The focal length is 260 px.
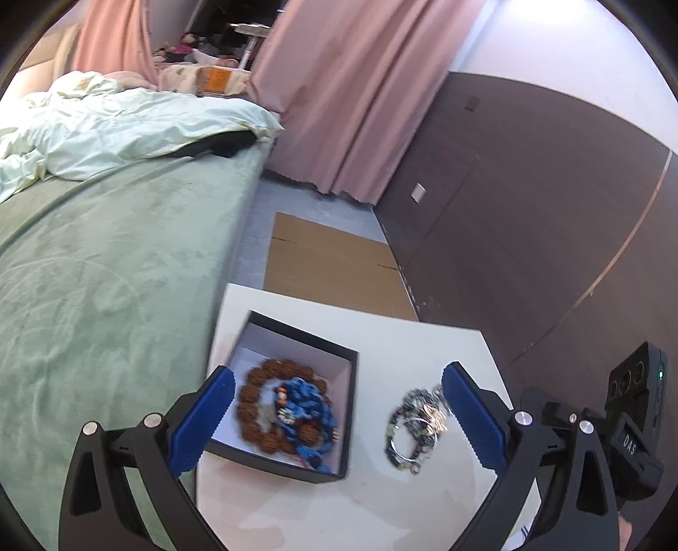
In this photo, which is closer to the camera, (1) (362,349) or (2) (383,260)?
(1) (362,349)

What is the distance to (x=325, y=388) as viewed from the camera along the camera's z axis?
23.8 centimetres

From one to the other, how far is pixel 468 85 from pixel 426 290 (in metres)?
1.206

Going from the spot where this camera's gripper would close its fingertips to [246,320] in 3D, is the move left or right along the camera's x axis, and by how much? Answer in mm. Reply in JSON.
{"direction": "left", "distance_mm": 78}

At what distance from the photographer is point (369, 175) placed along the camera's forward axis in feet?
5.168

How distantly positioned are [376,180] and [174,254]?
1.583 meters

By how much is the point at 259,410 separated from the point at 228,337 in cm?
8.8

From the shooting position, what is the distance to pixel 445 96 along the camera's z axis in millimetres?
1165

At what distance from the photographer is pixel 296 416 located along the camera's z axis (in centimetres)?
20.0

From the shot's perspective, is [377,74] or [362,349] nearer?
[362,349]

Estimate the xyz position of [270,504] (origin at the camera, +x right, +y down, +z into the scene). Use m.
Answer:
(-0.056, 0.176, 0.155)

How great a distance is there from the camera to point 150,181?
0.375 meters

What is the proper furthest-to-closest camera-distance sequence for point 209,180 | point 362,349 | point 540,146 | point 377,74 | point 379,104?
point 379,104 > point 377,74 > point 540,146 > point 209,180 > point 362,349

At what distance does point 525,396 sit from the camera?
0.408 feet

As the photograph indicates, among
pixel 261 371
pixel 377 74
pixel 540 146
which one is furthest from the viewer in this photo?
pixel 377 74

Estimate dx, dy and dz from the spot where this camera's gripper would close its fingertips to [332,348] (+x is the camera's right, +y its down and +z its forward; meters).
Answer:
(-0.006, 0.018, 0.103)

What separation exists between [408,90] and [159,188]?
4.897 feet

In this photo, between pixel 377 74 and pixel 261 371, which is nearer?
pixel 261 371

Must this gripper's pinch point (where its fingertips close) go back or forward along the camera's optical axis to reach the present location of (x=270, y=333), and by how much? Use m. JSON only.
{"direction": "forward", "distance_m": 0.099}

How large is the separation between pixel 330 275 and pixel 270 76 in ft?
3.631

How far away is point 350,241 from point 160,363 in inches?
50.48

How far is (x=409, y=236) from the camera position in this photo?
137.6cm

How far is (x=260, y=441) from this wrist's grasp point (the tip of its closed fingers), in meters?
0.120

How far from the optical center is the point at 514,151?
74.8 centimetres

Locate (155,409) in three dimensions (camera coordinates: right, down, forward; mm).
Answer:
(-161, 105, 169)

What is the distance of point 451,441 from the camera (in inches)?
10.41

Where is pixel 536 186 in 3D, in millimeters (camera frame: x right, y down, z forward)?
(689, -362, 662)
